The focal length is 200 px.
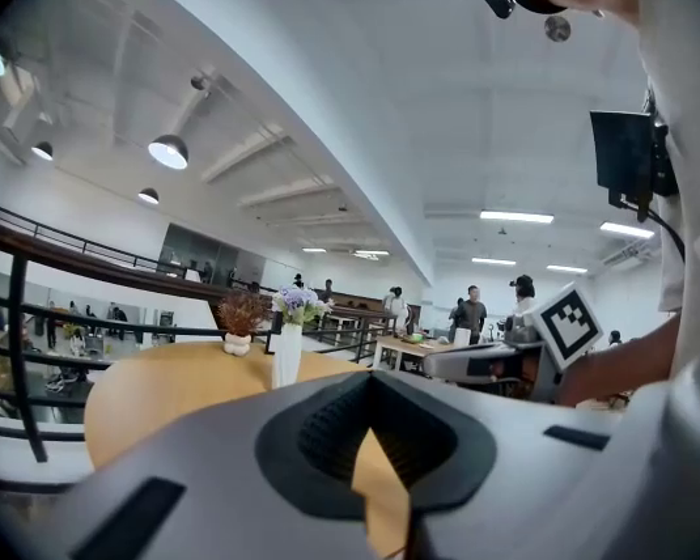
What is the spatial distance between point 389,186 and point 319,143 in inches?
46.80

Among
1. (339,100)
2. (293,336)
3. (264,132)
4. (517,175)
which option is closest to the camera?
(293,336)

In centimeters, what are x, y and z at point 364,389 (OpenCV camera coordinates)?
(0.7, 5.9, 9.8)

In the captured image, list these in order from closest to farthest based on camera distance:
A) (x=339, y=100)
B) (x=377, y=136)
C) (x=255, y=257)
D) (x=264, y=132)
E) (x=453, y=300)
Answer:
(x=339, y=100) → (x=377, y=136) → (x=264, y=132) → (x=453, y=300) → (x=255, y=257)

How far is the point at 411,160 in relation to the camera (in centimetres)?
270.5

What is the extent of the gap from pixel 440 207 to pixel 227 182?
512.6cm

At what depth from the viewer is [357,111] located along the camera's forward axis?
145.7 cm

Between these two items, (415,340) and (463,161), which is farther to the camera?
(463,161)

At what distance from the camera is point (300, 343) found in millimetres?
484

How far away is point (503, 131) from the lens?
1769 mm

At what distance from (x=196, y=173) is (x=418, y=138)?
511.3 centimetres

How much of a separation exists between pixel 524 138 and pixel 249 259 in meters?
7.01

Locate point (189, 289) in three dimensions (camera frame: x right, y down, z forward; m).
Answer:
(-0.650, 0.041, 0.684)

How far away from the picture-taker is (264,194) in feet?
15.06

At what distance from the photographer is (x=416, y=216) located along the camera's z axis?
3.28 meters

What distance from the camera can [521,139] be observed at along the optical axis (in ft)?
5.72

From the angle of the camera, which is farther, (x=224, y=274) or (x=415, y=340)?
(x=224, y=274)

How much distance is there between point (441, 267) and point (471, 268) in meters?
0.88

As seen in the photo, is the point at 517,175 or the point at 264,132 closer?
the point at 517,175

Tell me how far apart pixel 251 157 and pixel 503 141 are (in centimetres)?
437.2

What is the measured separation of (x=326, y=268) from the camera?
6.06 meters

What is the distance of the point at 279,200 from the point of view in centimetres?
489.4

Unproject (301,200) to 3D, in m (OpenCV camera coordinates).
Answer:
(-1.234, -1.988, 4.725)
